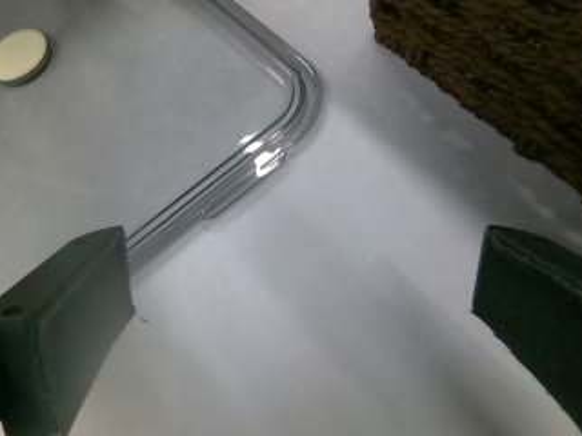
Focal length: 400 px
Q: Distance from pixel (84,42) to pixel (122,64), in inches?
A: Best guess: 1.3 inches.
Q: please estimate depth for pixel (215,140)
Measure in inches.
A: It's 6.6 inches away.
Q: How far away from the viewer does pixel (275,109) sit, in inches?
A: Depth: 6.7 inches.
Q: What is the depth separation between pixel (570,66) and pixel (84,42), the farther of the two, in inches?
A: Roughly 3.6 inches farther from the camera.
